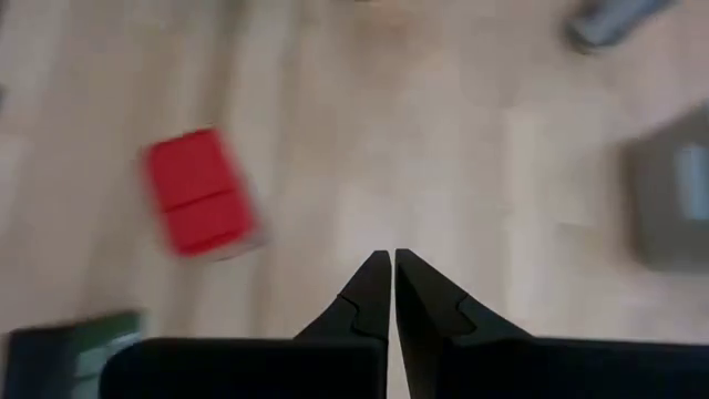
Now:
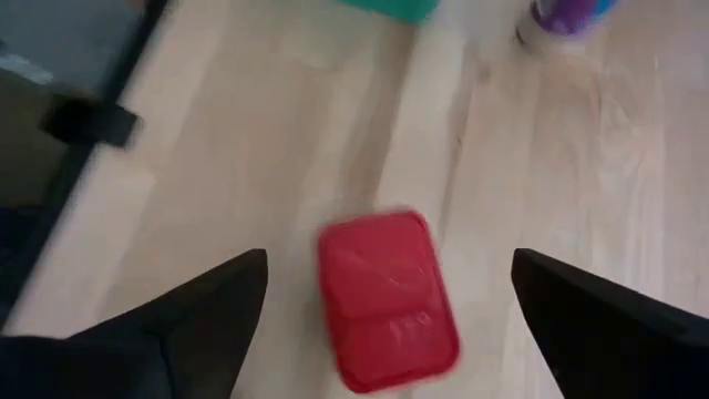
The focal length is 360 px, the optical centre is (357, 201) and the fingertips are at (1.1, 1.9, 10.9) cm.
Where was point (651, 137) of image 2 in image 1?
[447, 61]
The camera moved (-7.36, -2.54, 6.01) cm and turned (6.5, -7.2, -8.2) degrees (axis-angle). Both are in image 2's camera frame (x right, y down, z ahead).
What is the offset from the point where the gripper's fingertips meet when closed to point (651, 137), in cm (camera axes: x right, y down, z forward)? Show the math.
In image 1: (447, 61)
Lens distortion: small
Corrected for the turn = (447, 61) rotated by (-6.5, 7.2, 8.2) degrees = (509, 119)
Shift in x = 509 - 651 = -142 px
Pixels from centre = 509 - 357 = 152 px
Depth = (focal length × move right - pixels from centre × move ahead) / shift = (360 × (-7.36) - 152 × 6.01) / (-142) = (-2649.6 - 913.52) / (-142) = -3563.12 / (-142) = 25.1 cm
Right of the camera ≈ 20.8 cm
Down from the camera ≈ -4.5 cm
From the fingertips = (right, down, depth) - fingertips = (20.8, -4.5, 25.1) - (1.1, 1.9, 10.9) = (19.7, -6.4, 14.2) cm
Would closing now pinch that exact spot? no
